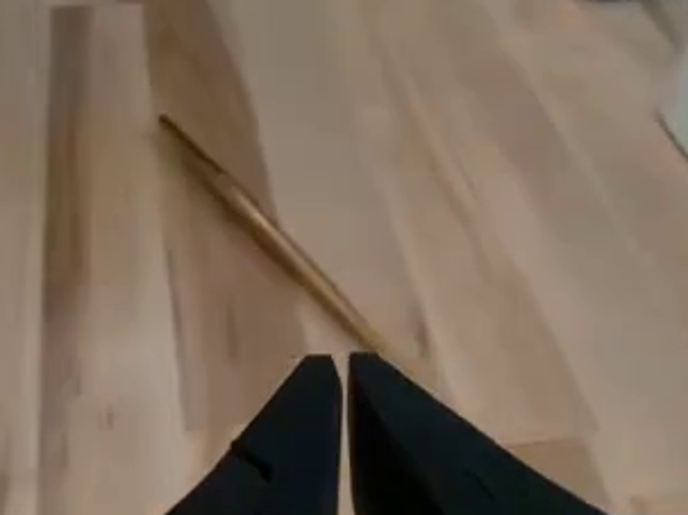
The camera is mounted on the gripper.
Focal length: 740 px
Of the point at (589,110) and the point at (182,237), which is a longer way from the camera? point at (589,110)
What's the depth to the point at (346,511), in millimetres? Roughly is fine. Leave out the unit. 204
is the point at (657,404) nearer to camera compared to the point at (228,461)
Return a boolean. false
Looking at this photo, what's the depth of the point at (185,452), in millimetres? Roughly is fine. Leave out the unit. 219
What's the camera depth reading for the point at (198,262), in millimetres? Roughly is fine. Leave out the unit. 264
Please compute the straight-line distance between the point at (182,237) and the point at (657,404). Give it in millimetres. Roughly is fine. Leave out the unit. 175
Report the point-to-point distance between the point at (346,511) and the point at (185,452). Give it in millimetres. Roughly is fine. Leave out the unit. 52
